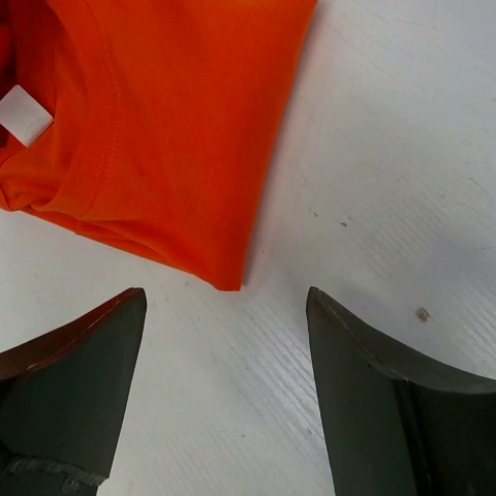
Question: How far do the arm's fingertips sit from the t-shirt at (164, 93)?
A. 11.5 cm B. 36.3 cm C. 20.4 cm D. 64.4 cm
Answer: A. 11.5 cm

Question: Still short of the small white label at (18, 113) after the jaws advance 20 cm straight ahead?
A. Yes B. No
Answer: B. No

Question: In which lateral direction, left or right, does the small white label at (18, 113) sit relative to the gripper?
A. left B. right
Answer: A. left

